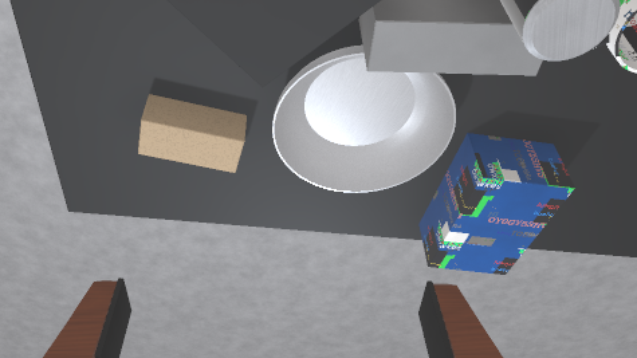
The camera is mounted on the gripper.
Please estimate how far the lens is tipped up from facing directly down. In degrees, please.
46°.

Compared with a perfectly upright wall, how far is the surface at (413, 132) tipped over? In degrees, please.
55°.

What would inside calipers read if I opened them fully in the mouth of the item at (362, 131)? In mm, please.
163 mm.

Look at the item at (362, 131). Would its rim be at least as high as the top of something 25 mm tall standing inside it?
Yep.

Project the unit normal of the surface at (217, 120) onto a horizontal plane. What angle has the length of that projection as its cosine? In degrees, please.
0°.

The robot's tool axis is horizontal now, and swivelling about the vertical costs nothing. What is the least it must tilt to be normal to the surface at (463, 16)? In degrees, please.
2°.

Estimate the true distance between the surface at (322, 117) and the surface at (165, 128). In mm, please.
153 mm.

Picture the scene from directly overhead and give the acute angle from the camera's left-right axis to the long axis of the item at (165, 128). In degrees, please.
18°.

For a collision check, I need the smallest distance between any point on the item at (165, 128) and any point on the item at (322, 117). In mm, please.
28 mm.

